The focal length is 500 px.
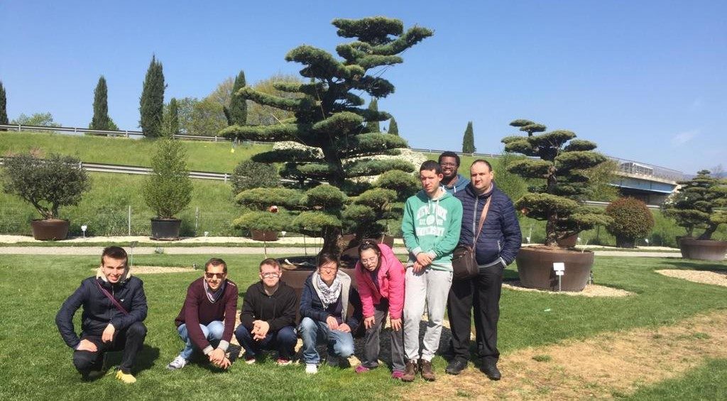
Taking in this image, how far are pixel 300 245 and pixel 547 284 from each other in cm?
997

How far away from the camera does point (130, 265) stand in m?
11.5

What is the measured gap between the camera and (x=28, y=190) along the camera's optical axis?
18.2 m

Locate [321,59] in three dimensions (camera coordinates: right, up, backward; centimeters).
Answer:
(-51, 172, -611)

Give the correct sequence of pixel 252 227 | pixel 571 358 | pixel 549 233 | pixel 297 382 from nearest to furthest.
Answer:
pixel 297 382 < pixel 571 358 < pixel 252 227 < pixel 549 233

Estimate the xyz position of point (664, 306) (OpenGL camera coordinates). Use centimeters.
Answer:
(503, -178, -832)

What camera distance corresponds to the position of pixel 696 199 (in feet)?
68.4

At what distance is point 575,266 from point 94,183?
2433 cm

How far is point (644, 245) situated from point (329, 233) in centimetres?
2899

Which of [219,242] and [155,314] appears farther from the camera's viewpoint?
[219,242]

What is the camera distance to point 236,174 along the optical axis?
23.5 m

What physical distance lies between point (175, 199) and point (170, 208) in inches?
15.2

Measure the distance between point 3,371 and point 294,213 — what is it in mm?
3499

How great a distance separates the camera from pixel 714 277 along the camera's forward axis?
13.4 meters

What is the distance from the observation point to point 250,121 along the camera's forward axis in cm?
5166

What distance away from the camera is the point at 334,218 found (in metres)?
6.11

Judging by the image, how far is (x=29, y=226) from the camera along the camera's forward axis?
20.0m

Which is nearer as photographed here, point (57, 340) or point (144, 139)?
point (57, 340)

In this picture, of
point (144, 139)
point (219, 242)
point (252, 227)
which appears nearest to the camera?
point (252, 227)

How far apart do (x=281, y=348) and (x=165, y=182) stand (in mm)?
16452

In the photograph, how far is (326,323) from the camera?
4.62 metres

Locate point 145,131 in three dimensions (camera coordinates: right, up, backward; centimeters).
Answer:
(-1676, 530, -3838)
